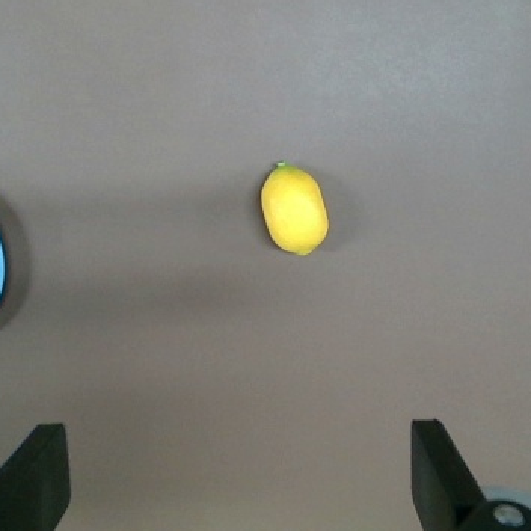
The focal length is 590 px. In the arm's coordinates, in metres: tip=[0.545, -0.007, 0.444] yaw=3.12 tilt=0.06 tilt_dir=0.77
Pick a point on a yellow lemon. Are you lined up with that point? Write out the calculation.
Yellow lemon: at (294, 210)
Where the gripper would land: (281, 214)
Error right in the picture ≈ 0.013 m
Error up in the picture ≈ 0.004 m
Picture right, in the arm's axes = (cos(yaw), sin(yaw)) = (cos(3.12), sin(3.12)) = (-1.000, 0.022)
Picture up, in the arm's axes = (-sin(yaw), cos(yaw)) = (-0.022, -1.000)
Move = error right * picture right + error up * picture up = 0.013 * (-1.000, 0.022) + 0.004 * (-0.022, -1.000) = (-0.013, -0.004) m
Goal = tip + move = (0.545, -0.007) + (-0.013, -0.004) = (0.532, -0.011) m
Length of the move = sqrt((-0.013)^2 + (-0.004)^2) = 0.014 m
Lined up (within 0.02 m)? 0.014 < 0.02, so yes
